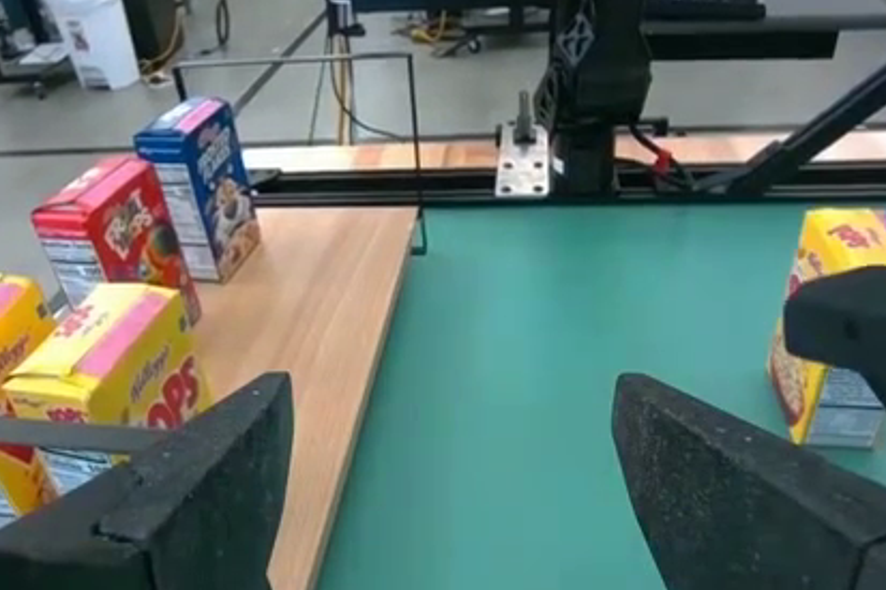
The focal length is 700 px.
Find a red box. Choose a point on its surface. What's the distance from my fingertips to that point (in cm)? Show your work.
Where the fingertips would meet: at (456, 402), depth ≈ 11.0 cm
Red box: at (101, 224), depth ≈ 40.0 cm
Forward = object depth - fingertip depth = 40.0 - 11.0 = 29.0 cm
Right of the fingertips ≈ -17.7 cm
Down from the fingertips ≈ -5.2 cm
Total distance = sqrt(forward^2 + right^2 + down^2) = sqrt(29.0^2 + (-17.7)^2 + (-5.2)^2) = 34.4 cm
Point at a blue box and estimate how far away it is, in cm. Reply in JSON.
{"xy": [187, 142], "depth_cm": 47.7}
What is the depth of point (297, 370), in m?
0.445
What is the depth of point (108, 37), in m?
3.673
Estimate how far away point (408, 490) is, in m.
0.409
